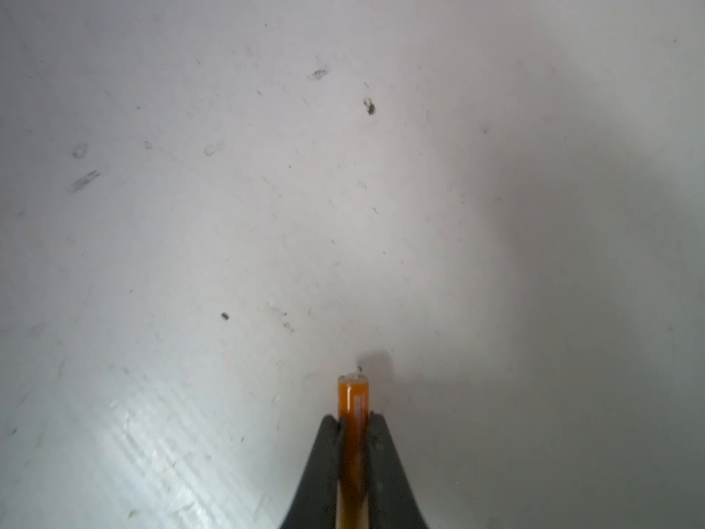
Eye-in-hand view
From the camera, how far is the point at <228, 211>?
0.110 m.

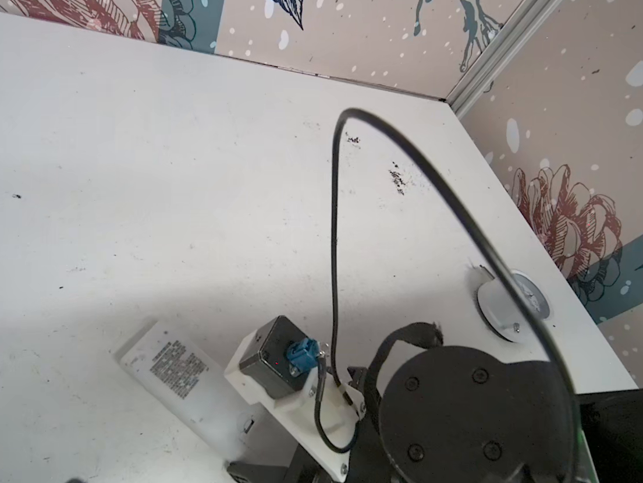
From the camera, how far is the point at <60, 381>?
0.265 m.

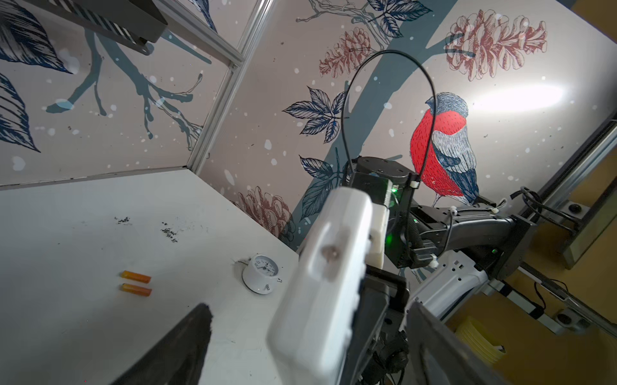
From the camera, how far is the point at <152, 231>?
0.490 m.

